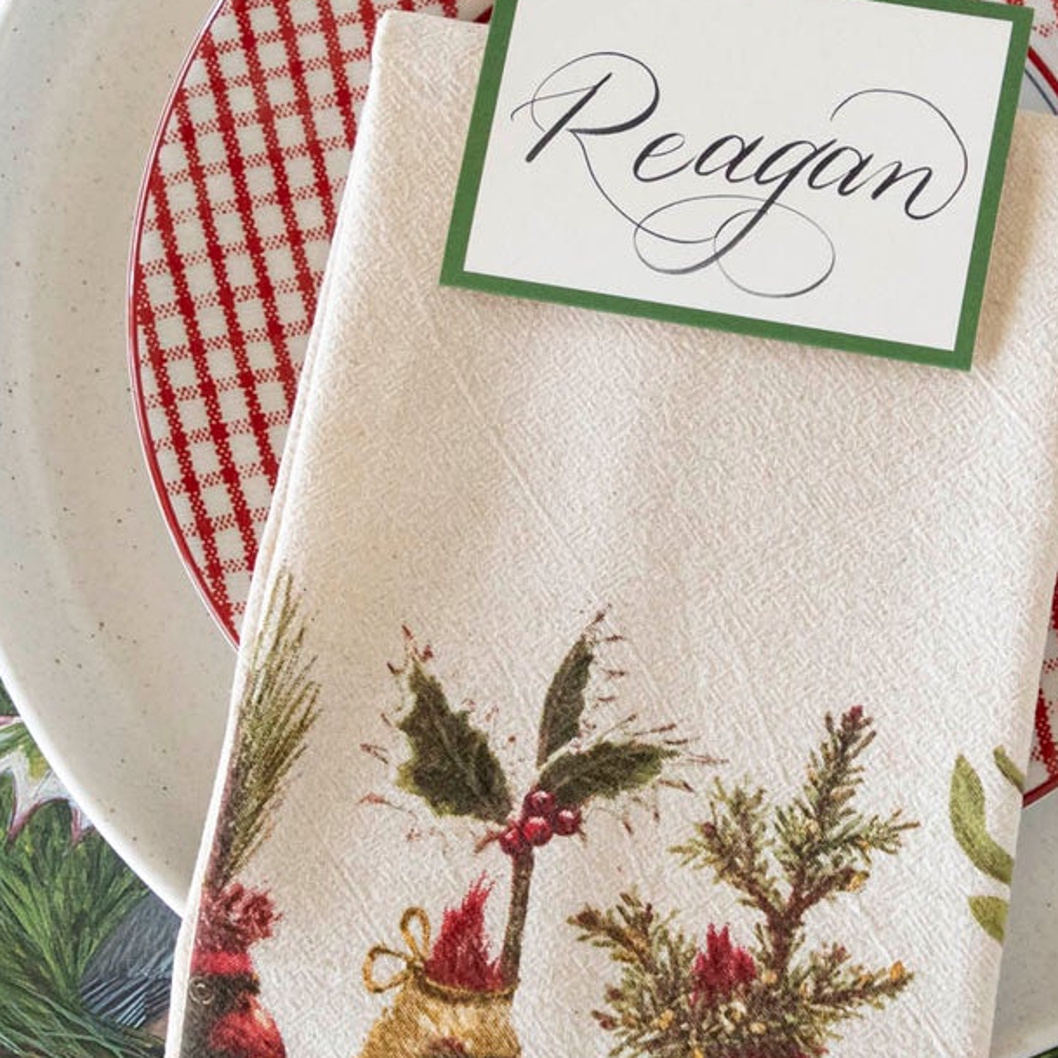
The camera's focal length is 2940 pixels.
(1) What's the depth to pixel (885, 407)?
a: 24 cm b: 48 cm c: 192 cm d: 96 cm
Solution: b: 48 cm
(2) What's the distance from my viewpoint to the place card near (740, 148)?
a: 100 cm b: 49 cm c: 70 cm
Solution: b: 49 cm
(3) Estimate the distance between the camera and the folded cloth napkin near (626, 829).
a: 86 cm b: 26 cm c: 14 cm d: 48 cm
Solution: d: 48 cm
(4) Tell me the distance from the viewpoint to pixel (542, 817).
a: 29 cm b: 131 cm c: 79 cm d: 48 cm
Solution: d: 48 cm
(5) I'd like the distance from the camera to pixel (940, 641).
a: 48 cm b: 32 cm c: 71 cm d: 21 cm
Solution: a: 48 cm
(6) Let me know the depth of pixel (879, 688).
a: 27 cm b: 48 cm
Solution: b: 48 cm
